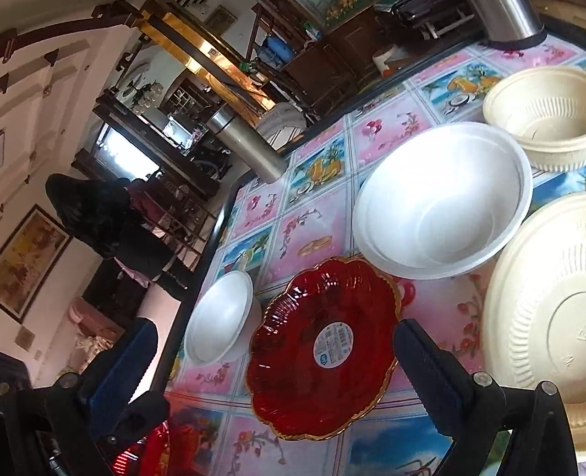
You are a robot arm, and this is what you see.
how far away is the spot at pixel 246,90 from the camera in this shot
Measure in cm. approx. 292.1 cm
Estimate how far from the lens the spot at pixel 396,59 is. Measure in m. approx. 1.369 m
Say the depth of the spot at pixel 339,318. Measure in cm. approx. 23.4 cm
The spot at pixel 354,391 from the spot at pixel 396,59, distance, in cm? approx. 177.9 cm
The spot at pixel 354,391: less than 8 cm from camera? no
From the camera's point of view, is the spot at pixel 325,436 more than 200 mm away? no
